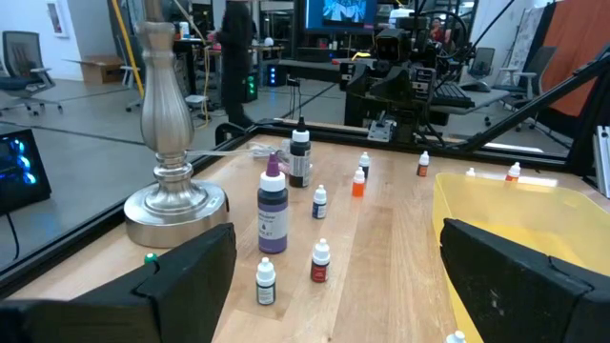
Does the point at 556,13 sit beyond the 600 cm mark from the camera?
Nope

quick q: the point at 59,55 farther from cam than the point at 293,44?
Yep

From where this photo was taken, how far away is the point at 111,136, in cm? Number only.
297

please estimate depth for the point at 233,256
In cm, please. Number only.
10

